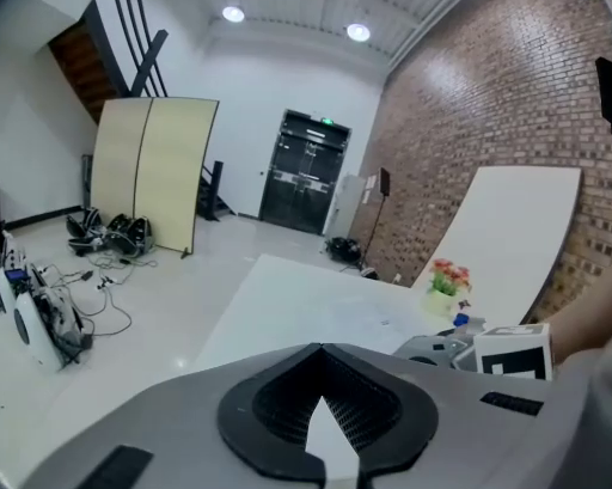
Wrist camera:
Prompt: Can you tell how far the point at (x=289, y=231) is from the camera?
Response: The depth is 5.091 m.

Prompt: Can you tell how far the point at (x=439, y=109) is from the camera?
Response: The depth is 1.817 m.

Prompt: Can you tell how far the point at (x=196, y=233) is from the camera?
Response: The depth is 2.887 m.

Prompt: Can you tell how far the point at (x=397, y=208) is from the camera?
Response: The depth is 2.561 m.

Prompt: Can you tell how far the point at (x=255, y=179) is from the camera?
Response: The depth is 4.970 m.

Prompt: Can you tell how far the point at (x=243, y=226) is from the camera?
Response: The depth is 4.244 m.

